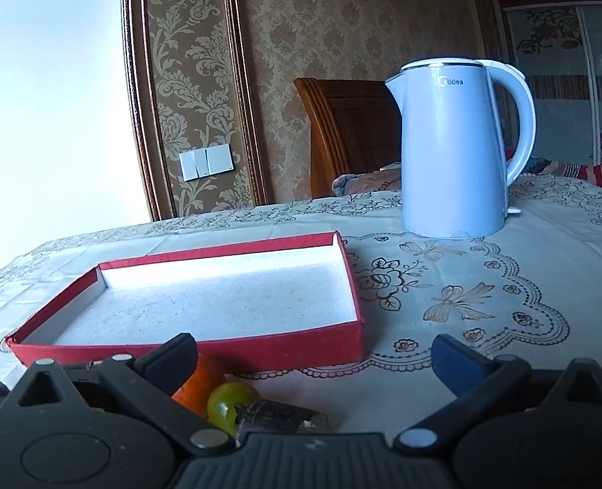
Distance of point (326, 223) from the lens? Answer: The camera is separated from point (326, 223) by 21.9 inches.
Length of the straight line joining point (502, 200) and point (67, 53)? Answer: Going straight from point (502, 200) to point (67, 53) covers 47.1 inches.
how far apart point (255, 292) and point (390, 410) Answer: The distance separating point (255, 292) and point (390, 410) is roughly 8.0 inches.
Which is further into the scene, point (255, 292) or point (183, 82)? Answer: Between point (255, 292) and point (183, 82), the more distant from the lens is point (183, 82).
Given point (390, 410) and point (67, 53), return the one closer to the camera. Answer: Out of point (390, 410) and point (67, 53), closest to the camera is point (390, 410).
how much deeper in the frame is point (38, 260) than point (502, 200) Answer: The range offset of point (38, 260) beyond point (502, 200) is 8.2 inches.
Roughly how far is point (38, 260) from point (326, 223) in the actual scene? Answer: As the crow flies, point (38, 260) to point (326, 223) is 24.9 inches.
